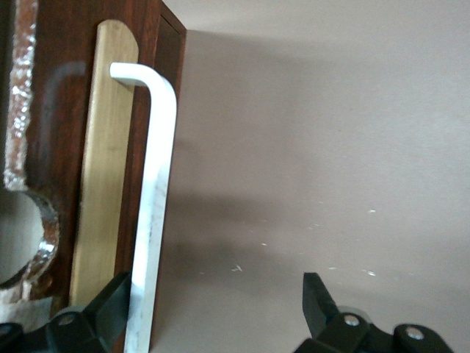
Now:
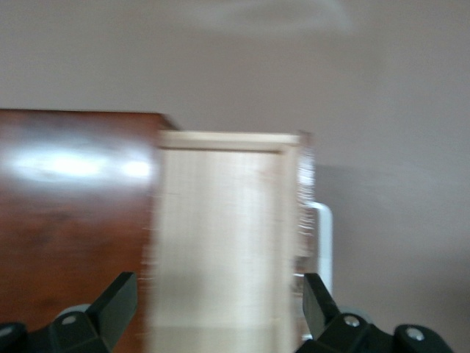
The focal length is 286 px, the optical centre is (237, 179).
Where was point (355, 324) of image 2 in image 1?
on the gripper
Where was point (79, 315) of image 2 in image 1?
on the gripper
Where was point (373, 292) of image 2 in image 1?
out of view
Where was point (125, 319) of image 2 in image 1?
on the gripper
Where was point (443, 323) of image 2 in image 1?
out of view
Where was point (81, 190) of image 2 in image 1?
out of view
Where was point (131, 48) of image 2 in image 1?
out of view
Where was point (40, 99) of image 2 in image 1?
out of view
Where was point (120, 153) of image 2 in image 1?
out of view
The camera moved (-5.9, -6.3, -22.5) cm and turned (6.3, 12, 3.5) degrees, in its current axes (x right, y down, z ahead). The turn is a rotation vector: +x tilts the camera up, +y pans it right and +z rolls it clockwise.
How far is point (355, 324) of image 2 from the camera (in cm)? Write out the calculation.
In image 1: it moves with the camera, so can't triangulate
Depth ≈ 10.2 cm
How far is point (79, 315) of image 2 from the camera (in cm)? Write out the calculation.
In image 1: it moves with the camera, so can't triangulate
Depth ≈ 10.8 cm
